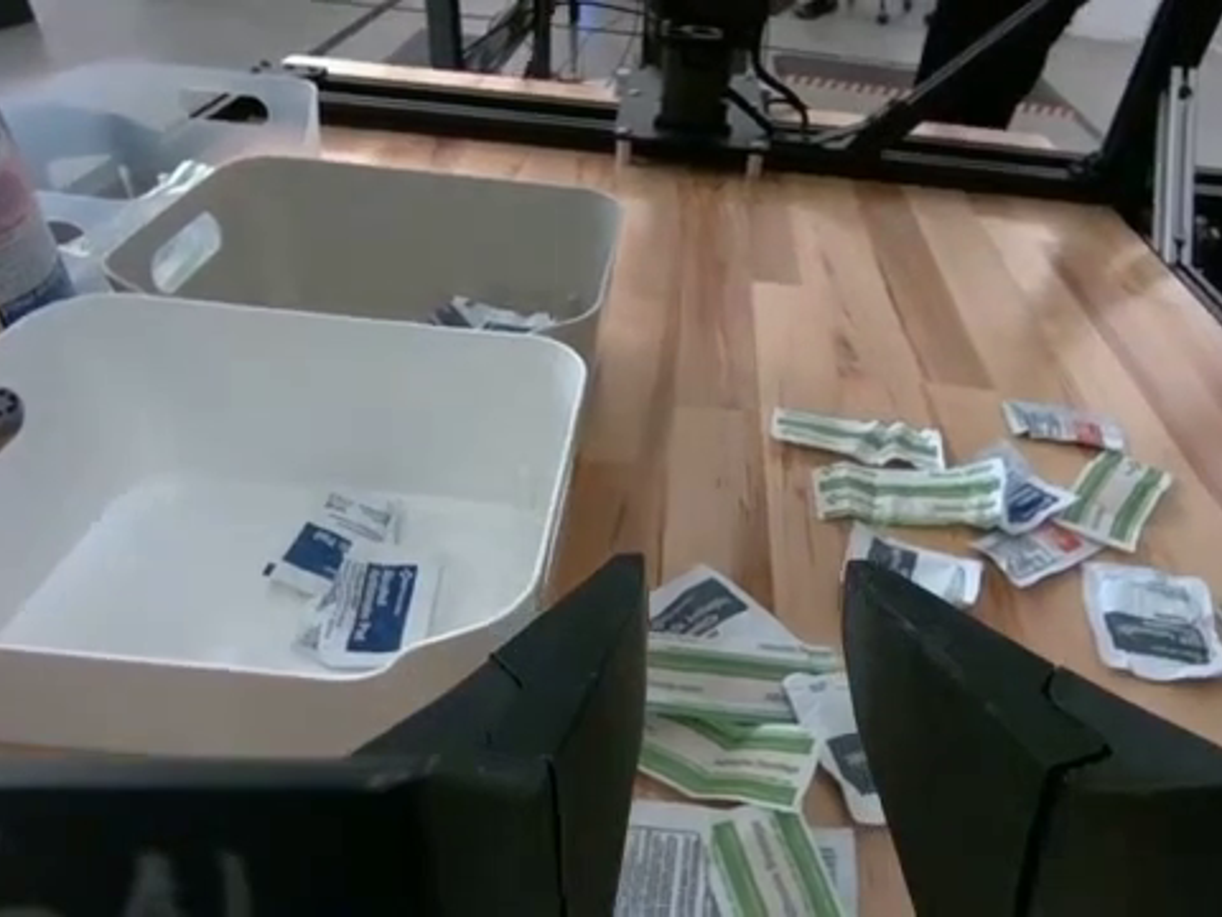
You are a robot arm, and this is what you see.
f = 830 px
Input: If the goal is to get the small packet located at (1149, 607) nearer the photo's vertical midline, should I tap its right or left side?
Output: Right
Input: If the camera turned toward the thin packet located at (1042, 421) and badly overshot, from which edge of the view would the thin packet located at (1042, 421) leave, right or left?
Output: Left
